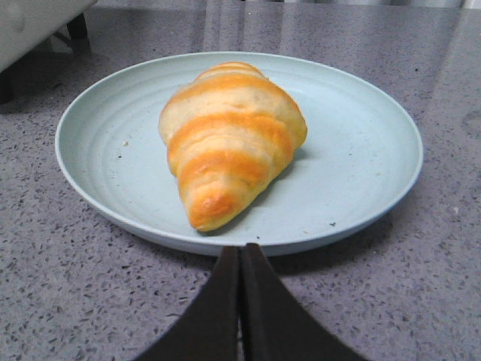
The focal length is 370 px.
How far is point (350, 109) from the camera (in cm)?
25.9
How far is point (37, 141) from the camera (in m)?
0.239
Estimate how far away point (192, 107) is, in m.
0.195
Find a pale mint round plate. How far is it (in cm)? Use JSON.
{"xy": [361, 172], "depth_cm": 21.6}
